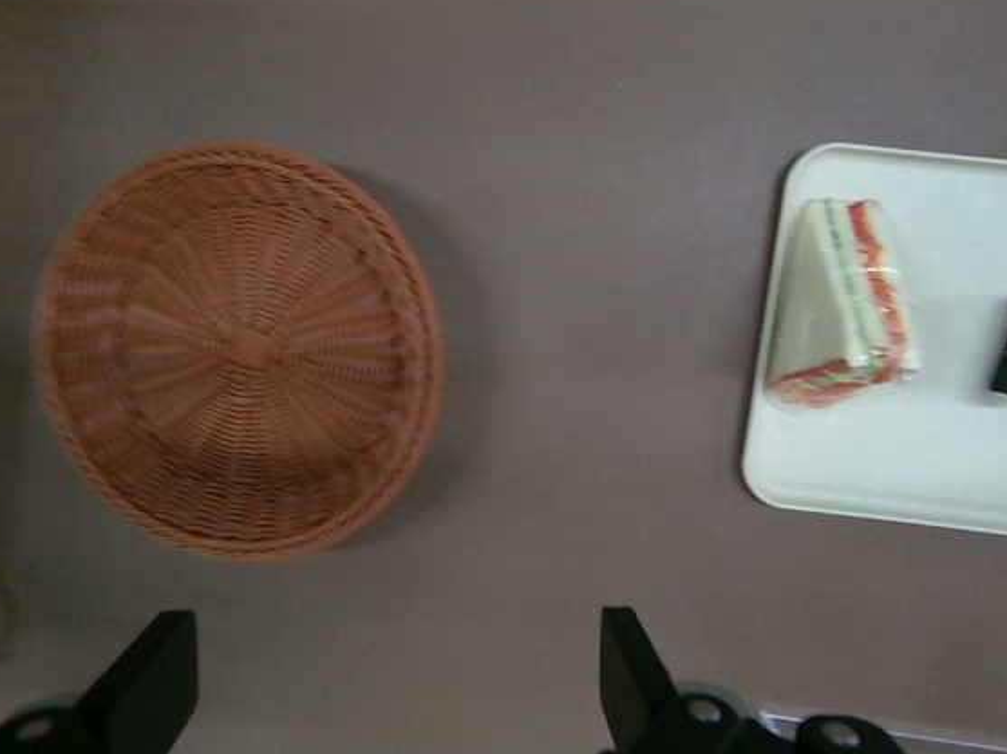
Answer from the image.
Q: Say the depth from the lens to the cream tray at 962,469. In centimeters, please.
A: Measured from the camera, the cream tray at 962,469 is 51.4 centimeters away.
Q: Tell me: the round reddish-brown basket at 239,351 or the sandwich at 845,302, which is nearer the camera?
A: For the round reddish-brown basket at 239,351 versus the sandwich at 845,302, closer to the camera is the sandwich.
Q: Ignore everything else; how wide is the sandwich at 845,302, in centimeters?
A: The physical width of the sandwich at 845,302 comes out to 8.7 centimeters.
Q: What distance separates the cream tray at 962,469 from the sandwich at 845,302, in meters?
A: Going straight from the cream tray at 962,469 to the sandwich at 845,302 covers 0.187 meters.
